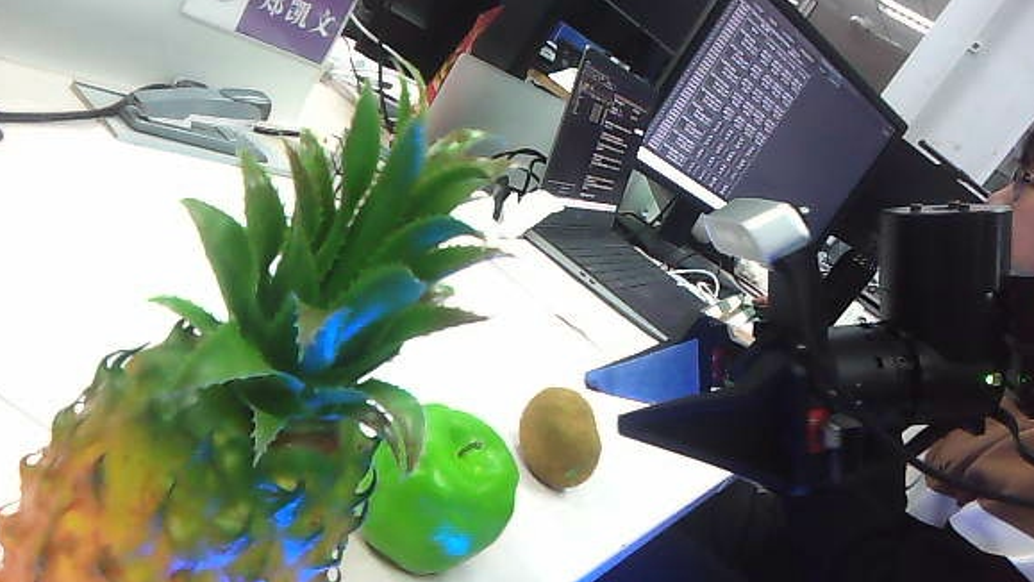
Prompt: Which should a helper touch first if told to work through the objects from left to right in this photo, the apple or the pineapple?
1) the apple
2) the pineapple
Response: 2

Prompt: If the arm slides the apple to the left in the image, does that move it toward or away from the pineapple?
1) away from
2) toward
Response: 2

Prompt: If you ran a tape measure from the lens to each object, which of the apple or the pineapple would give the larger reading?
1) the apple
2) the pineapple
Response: 1

